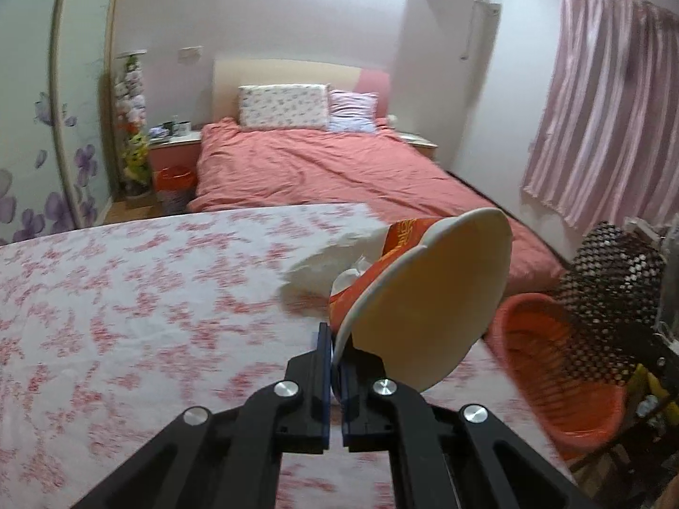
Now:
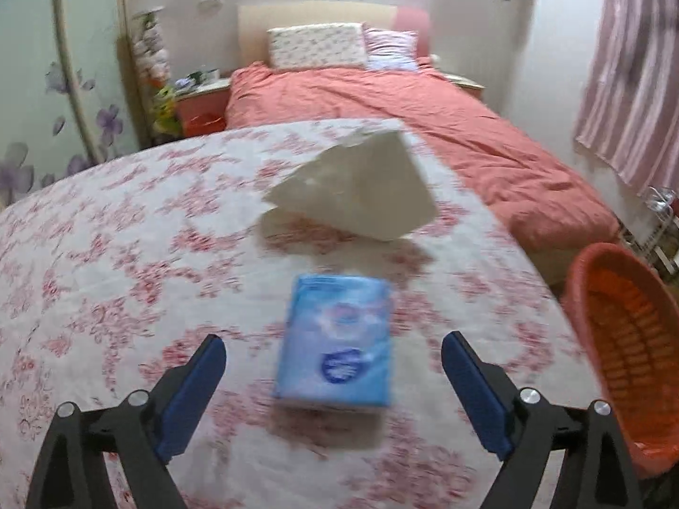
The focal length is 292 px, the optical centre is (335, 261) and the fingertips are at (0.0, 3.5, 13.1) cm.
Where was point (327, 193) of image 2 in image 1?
[329, 277]
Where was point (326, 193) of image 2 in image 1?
[328, 278]
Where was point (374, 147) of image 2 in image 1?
[362, 248]
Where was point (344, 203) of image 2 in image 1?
[340, 284]
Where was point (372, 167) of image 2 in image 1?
[361, 262]
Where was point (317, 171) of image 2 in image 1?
[321, 262]
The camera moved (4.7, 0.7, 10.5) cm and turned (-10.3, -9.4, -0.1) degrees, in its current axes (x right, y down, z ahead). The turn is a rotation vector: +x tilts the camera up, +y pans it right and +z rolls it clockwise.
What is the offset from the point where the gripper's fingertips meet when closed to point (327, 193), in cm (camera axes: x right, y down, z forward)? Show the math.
Match in image 1: (329, 277)
Lens distortion: small
With the camera's turn undone = (329, 277) rotated by (10.3, 9.4, 0.1) degrees = (377, 224)
Shift in x = 377 - 327 = 50 px
Pixels from centre = 377 - 335 = 42 px
Depth = (focal length * move right - pixels from centre * move ahead) / shift = (292 * 4.7 - 42 * 10.5) / 50 = (1372.4 - 441) / 50 = 931.4 / 50 = 18.6 cm
Right of the camera = (x - centre x) * depth / focal length = (327 - 335) * 18.6 / 292 = -0.5 cm
Down from the camera = (y - centre y) * depth / focal length = (193 - 261) * 18.6 / 292 = -4.3 cm
Offset = (right, down, depth) - fingertips = (-0.5, -4.3, 18.6) - (0.0, 3.5, 13.1) = (-0.5, -7.8, 5.5) cm
Is that point where the fingertips would close? no
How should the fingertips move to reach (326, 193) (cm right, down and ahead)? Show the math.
Match in image 1: (328, 278)
Lens distortion: small
With the camera's turn undone = (328, 278) rotated by (10.3, 9.4, 0.1) degrees = (376, 225)
Shift in x = 376 - 326 = 50 px
Pixels from centre = 376 - 335 = 41 px
Depth = (focal length * move right - pixels from centre * move ahead) / shift = (292 * 4.7 - 41 * 10.5) / 50 = (1372.4 - 430.5) / 50 = 941.9 / 50 = 18.8 cm
Right of the camera = (x - centre x) * depth / focal length = (326 - 335) * 18.8 / 292 = -0.6 cm
Down from the camera = (y - centre y) * depth / focal length = (193 - 261) * 18.8 / 292 = -4.4 cm
Offset = (right, down, depth) - fingertips = (-0.6, -4.4, 18.8) - (0.0, 3.5, 13.1) = (-0.6, -7.9, 5.7) cm
Is that point where the fingertips would close? no
